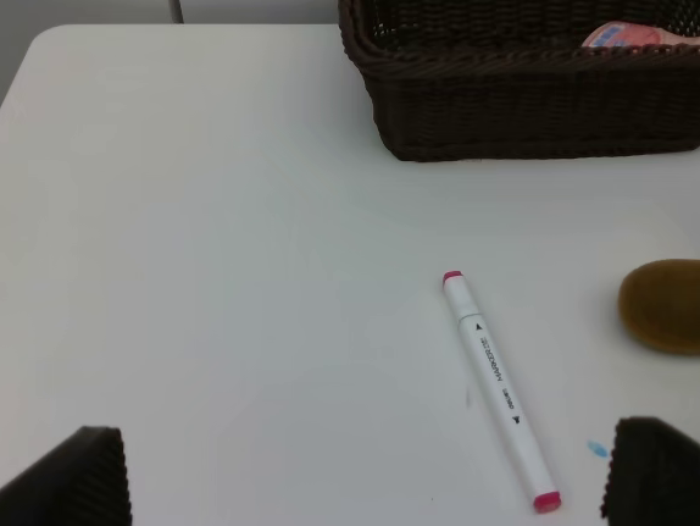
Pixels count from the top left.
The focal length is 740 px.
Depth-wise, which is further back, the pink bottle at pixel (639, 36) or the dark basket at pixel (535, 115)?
pink bottle
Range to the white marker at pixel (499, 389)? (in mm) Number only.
406
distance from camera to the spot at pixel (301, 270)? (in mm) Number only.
482
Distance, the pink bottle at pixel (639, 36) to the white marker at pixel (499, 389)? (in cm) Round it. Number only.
35
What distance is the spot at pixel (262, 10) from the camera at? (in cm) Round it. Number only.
71
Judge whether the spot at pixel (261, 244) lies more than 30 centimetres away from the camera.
Yes.
